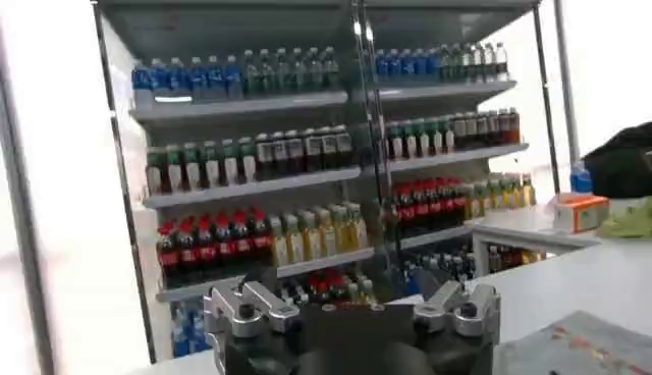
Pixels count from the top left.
Is the gap between the camera and the spot at pixel 384,42 smaller than 4 meters?

yes

Estimate how far from the lens the spot at pixel 197,303 is.

1.5 meters or so.

Tell me the distance between the camera and the spot at pixel 464,115.

That's 1.7 meters.

